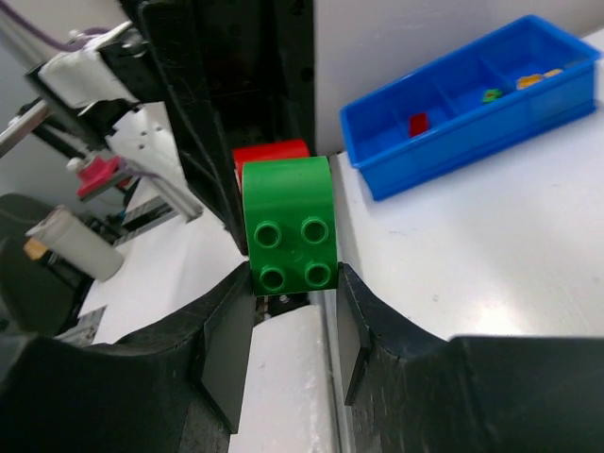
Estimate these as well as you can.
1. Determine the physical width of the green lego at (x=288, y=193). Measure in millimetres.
The real-world width of the green lego at (x=288, y=193) is close to 31 millimetres.
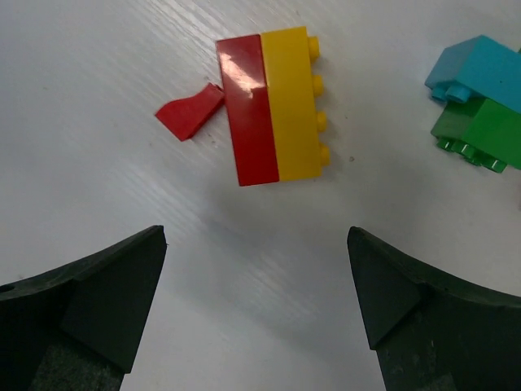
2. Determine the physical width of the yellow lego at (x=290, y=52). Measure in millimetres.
The real-world width of the yellow lego at (x=290, y=52) is close to 19 millimetres.
